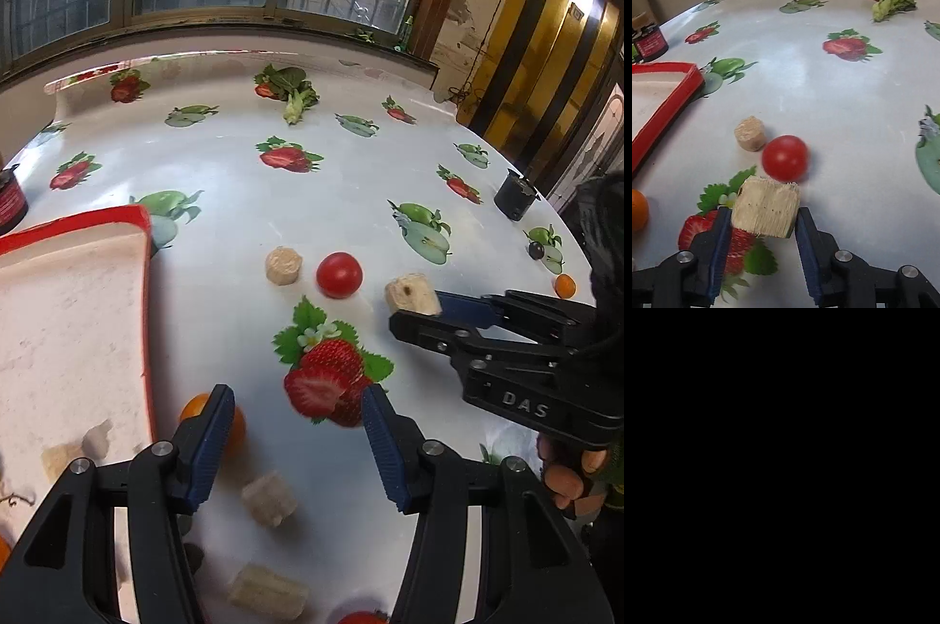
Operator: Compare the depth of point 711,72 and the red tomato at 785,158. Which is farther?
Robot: point 711,72
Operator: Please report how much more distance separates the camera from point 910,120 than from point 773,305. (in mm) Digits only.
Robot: 65
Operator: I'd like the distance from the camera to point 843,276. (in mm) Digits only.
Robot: 69
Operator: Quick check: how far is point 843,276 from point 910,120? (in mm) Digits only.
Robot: 160
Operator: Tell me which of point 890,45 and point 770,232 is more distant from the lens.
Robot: point 890,45
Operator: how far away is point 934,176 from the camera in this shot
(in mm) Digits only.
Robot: 148
